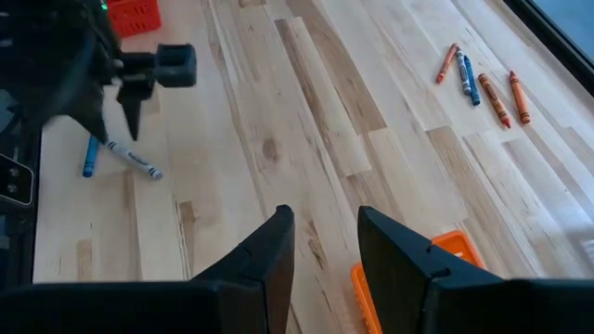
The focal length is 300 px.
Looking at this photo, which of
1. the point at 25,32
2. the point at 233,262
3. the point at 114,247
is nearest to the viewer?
the point at 233,262

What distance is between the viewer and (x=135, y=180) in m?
0.33

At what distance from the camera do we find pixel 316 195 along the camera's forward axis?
1.107ft

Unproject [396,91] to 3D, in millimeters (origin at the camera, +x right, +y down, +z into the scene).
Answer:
(129, -104, 414)

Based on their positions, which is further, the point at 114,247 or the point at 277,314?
the point at 114,247

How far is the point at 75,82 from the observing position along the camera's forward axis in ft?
0.67

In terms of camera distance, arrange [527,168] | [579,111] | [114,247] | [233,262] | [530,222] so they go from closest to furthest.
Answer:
[233,262]
[114,247]
[530,222]
[527,168]
[579,111]

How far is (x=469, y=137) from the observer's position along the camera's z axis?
387mm

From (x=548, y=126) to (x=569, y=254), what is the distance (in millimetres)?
175

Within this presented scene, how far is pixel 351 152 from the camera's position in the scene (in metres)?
0.36

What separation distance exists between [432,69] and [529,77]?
0.486 feet

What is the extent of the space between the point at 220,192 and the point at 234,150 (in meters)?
0.05

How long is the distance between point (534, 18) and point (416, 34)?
0.676 ft

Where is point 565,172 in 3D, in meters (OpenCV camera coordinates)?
(0.329, 0.007, 0.373)

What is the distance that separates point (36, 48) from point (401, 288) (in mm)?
269

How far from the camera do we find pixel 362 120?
38.8 centimetres

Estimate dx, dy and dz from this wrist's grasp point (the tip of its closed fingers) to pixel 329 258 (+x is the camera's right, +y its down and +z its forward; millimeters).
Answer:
(17, 75, 198)

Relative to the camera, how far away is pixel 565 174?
1.218 ft

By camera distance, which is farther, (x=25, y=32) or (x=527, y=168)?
(x=527, y=168)

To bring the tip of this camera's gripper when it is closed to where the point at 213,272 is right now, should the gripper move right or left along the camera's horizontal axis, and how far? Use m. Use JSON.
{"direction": "left", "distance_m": 0.028}

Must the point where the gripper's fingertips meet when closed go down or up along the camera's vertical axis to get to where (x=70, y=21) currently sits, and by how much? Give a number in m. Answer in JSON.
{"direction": "up", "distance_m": 0.124}

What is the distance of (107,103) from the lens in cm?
37.3

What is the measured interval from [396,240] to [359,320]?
245 millimetres

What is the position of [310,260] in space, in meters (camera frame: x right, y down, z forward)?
(0.008, 0.095, 0.305)

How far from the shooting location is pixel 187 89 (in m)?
0.39

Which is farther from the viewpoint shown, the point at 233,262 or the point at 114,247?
the point at 114,247

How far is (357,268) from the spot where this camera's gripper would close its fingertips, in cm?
16.4
